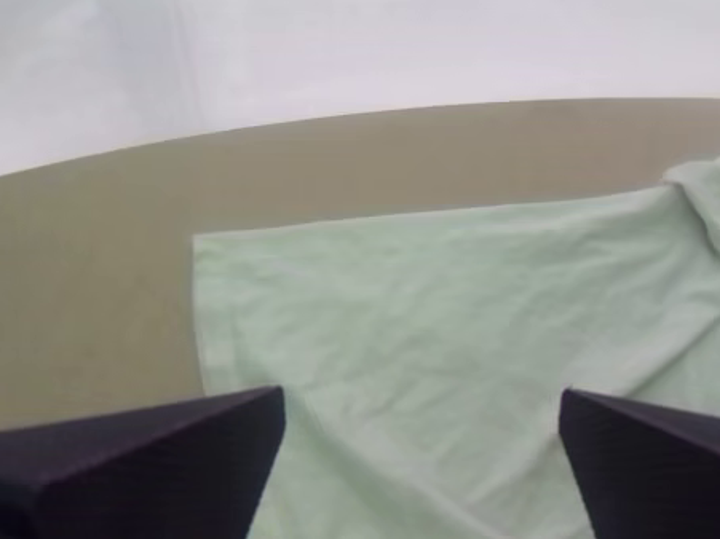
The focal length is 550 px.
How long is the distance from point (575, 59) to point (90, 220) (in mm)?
555

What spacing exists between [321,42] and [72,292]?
1.133 ft

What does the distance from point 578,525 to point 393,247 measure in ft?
0.75

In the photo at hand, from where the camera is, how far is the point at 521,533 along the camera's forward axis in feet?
0.94

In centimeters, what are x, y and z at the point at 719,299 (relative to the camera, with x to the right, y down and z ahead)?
(28.6, 2.5, 37.4)

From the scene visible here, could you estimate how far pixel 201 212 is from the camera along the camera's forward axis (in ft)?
1.36

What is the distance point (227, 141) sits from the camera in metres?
0.46

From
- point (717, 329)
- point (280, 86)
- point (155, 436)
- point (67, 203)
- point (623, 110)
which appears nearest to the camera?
point (155, 436)

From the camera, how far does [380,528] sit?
0.958 ft

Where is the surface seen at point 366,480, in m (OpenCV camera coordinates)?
(0.002, 0.124, 0.308)

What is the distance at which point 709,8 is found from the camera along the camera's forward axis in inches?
21.13

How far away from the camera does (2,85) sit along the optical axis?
48.4 cm

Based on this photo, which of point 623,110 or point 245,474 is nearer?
point 245,474

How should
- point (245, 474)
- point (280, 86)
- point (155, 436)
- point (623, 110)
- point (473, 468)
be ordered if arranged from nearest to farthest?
point (155, 436) → point (245, 474) → point (473, 468) → point (623, 110) → point (280, 86)

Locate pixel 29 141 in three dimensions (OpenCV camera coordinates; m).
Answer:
(-0.391, -0.146, 0.551)

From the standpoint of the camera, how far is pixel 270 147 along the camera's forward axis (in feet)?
1.49

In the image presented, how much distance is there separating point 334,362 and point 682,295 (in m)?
0.27

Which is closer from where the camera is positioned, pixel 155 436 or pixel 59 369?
pixel 155 436

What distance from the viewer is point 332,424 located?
327mm

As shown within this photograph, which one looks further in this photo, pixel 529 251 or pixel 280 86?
pixel 280 86

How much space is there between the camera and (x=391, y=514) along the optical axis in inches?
11.69

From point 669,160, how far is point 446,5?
275 mm

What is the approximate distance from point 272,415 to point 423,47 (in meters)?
0.53
